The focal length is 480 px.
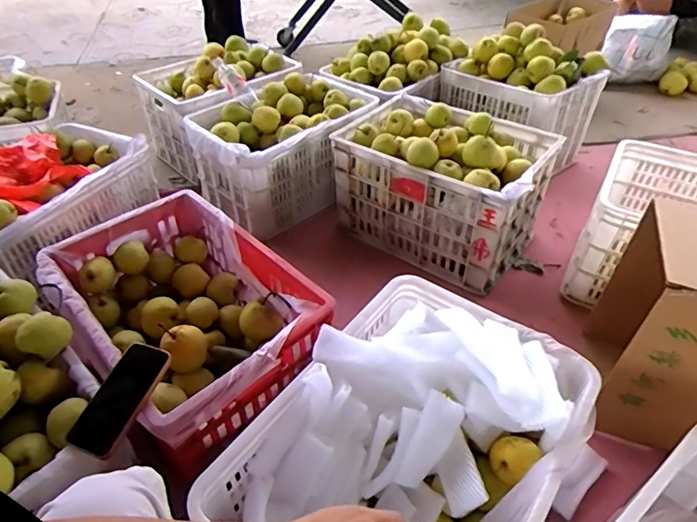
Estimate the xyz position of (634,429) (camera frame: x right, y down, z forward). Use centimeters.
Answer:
(51.9, 30.8, 90.8)

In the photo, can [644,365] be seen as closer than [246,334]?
Yes

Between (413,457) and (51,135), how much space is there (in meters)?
1.208

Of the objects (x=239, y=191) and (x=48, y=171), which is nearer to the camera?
(x=48, y=171)

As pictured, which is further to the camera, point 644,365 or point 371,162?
point 371,162

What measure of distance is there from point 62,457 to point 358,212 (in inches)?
36.72

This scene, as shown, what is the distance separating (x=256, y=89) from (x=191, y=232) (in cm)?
62.9

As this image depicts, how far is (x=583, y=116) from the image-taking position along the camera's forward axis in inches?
61.76

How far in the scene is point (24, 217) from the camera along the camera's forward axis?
3.189 feet

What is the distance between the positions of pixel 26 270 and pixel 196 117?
26.46 inches

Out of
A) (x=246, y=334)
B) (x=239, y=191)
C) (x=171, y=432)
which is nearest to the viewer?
(x=171, y=432)

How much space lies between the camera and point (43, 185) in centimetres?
111.1

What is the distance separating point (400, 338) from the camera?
75.8cm

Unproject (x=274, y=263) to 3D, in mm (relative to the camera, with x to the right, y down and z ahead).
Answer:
(-138, 5, 882)

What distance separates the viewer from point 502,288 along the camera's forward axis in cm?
126.3

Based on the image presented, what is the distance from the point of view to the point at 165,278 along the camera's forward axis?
103.5 cm

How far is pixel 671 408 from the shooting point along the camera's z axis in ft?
2.815

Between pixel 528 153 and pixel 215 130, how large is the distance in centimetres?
84.9

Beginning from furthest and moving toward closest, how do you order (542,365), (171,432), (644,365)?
(644,365), (542,365), (171,432)

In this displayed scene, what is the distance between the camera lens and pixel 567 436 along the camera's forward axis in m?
0.652

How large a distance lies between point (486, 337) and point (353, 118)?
0.833 meters

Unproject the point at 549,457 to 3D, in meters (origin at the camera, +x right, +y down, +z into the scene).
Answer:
(0.259, 0.255, 0.639)

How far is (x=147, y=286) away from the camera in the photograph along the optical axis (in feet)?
3.308
